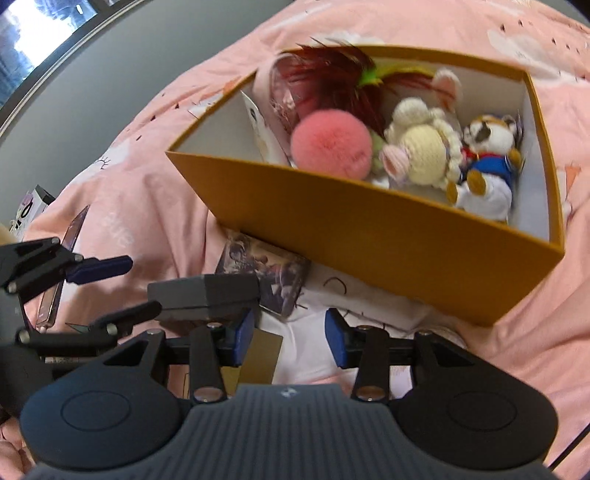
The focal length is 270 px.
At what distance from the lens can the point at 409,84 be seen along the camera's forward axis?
21.8 centimetres

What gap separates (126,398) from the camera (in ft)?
0.159

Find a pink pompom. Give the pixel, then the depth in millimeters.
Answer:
(332,140), 239 millimeters

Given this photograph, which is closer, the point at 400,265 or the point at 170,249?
the point at 400,265

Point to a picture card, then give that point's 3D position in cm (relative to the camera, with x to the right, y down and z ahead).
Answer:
[269,277], at (-2.1, 2.6, 26.2)

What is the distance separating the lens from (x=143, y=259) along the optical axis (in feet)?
0.811

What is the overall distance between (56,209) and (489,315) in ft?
1.715

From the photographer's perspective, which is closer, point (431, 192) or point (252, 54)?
point (431, 192)

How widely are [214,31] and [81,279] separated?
1631 mm

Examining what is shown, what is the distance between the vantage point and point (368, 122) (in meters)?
0.251

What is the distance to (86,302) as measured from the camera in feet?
0.674

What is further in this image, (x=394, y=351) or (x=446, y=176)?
(x=446, y=176)

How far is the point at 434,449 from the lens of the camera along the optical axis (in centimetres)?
3.6

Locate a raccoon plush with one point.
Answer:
(487, 159)

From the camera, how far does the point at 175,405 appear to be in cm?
5.0

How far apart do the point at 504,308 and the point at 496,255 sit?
0.061 m

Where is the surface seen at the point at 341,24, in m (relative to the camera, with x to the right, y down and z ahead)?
(0.088, -0.396, 0.360)

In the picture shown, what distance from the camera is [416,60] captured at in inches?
8.49

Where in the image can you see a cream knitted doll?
(424,151)

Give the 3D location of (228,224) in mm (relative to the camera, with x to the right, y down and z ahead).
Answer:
(-69, -28, 293)

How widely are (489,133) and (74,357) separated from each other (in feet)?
1.196
